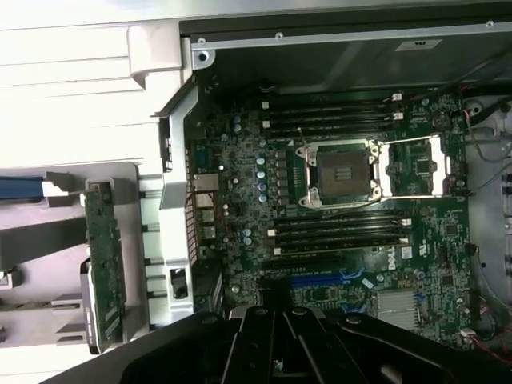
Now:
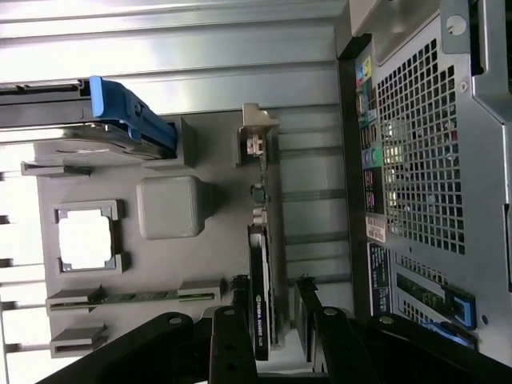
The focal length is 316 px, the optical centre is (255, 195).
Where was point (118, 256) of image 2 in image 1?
[9, 275]
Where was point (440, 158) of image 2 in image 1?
hidden
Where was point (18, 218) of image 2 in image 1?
out of view
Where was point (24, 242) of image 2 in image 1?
out of view
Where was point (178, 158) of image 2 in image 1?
[45, 203]
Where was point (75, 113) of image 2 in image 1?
out of view
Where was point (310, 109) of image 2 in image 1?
hidden
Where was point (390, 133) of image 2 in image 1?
hidden
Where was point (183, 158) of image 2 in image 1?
[49, 203]
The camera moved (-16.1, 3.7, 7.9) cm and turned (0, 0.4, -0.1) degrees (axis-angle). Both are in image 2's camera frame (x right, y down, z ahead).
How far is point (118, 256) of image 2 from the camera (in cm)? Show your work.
Match in image 1: (9, 275)
Lens distortion: small
Without the rotation = (9, 275) rotated by (0, -0.4, 0.1) degrees = (5, 275)
Disparity in x = 5 - 118 = -113 px
Pixels from centre = 5 - 255 = -250 px
Depth = (focal length * move right - pixels from centre * move ahead) / disparity = (316 * (-16.1) - (-250) * 7.9) / (-113) = (-5087.6 - (-1975)) / (-113) = -3112.6 / (-113) = 27.5 cm
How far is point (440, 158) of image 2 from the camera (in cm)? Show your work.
Match in image 1: hidden, so can't triangulate
Depth by eye ≈ 16.5 cm
